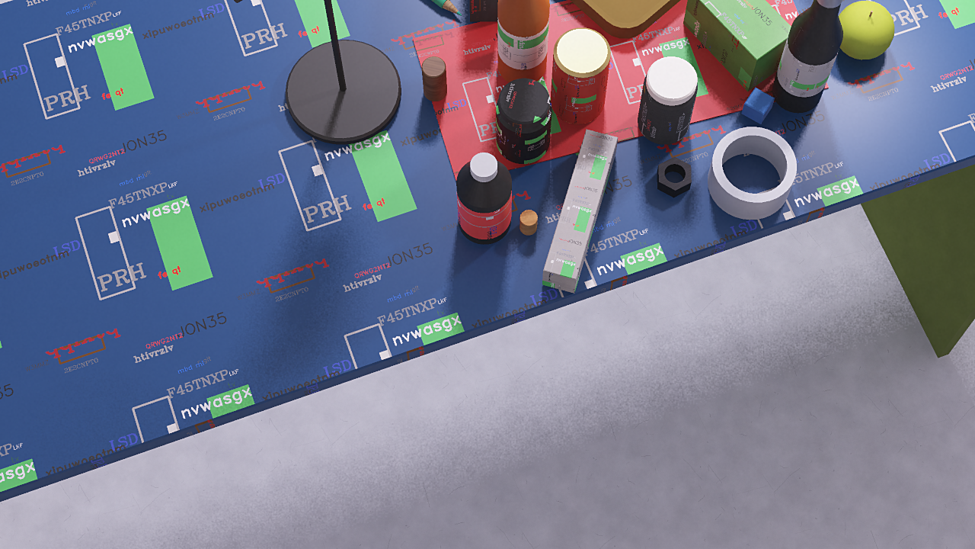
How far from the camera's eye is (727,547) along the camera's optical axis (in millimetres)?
2674

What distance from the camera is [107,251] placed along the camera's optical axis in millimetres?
1936

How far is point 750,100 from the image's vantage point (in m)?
1.976

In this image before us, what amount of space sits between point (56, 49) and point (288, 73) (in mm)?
290

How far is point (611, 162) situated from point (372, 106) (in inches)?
11.76

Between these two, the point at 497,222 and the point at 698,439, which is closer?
the point at 497,222

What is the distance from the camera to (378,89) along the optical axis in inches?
78.78

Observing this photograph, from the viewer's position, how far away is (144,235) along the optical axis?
194.3 cm

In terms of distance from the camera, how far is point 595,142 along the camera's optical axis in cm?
193.7

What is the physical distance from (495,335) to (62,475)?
3.600ft

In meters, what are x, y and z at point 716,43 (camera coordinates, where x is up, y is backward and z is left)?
(0.280, -2.003, -0.278)

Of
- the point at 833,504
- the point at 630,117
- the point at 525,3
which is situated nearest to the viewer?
the point at 525,3

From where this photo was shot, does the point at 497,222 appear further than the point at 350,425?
No

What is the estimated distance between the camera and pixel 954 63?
6.649 feet

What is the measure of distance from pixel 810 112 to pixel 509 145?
0.375 meters

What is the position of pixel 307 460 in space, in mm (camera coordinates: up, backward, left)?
(-309, -2734, 298)

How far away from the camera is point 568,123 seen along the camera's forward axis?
1.995 m
